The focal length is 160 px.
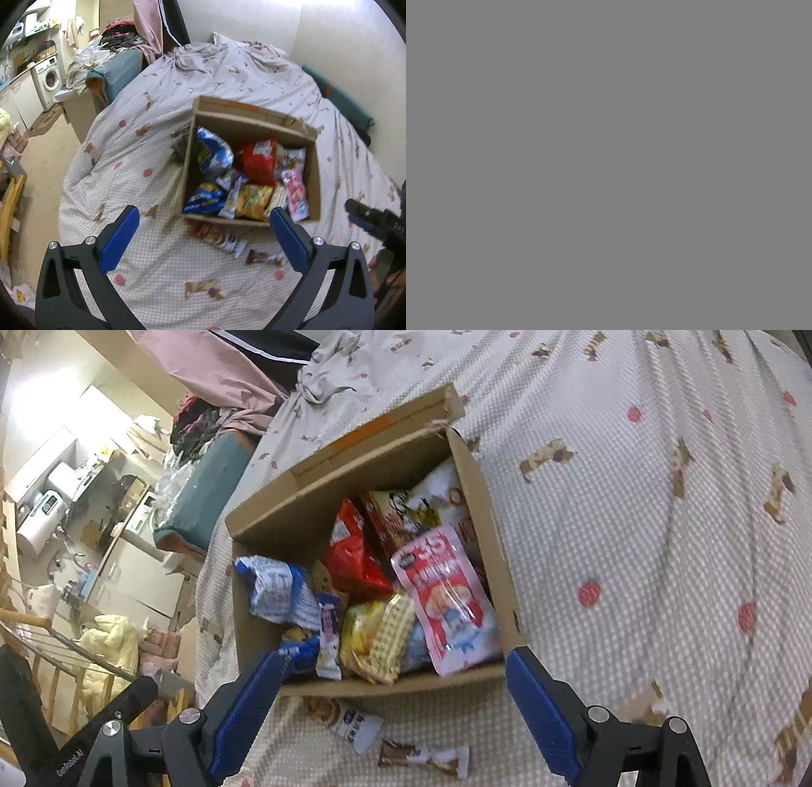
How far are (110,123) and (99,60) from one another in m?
0.454

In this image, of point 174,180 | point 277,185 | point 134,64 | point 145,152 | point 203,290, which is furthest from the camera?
point 134,64

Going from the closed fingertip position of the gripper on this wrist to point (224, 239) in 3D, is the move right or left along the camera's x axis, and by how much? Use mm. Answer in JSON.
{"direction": "right", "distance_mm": 38}

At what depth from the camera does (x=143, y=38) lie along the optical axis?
0.641m

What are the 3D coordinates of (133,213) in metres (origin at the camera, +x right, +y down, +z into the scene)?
(-0.049, 0.035, 0.099)

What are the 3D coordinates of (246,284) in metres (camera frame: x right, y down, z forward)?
(0.079, 0.225, 0.217)

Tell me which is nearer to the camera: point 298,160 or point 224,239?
point 224,239

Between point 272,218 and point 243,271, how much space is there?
0.212 meters

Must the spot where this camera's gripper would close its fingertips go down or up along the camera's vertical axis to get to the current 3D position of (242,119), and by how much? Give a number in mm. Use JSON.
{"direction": "up", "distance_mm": 117}

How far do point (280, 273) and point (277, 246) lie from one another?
6.0cm

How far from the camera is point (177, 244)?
10.10 inches

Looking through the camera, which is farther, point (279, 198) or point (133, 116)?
point (133, 116)

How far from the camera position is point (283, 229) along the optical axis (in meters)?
0.082

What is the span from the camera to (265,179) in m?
0.295

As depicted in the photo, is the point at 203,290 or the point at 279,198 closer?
the point at 203,290

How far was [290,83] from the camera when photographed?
0.855 metres

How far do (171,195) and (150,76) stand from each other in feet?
1.798

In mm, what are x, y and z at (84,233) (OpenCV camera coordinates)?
(-249, 147, 229)

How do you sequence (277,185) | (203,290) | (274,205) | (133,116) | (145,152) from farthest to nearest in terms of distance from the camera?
1. (133,116)
2. (145,152)
3. (277,185)
4. (274,205)
5. (203,290)

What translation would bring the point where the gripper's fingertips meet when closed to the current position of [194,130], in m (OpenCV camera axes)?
(-0.016, -0.090, 0.140)

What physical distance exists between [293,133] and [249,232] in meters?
0.224

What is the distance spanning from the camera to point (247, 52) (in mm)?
1008

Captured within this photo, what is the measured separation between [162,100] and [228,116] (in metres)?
0.364

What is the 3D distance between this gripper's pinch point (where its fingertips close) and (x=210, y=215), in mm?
156

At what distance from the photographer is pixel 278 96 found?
0.675 m

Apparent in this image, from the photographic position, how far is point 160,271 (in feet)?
0.713

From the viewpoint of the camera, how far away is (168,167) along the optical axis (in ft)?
1.218
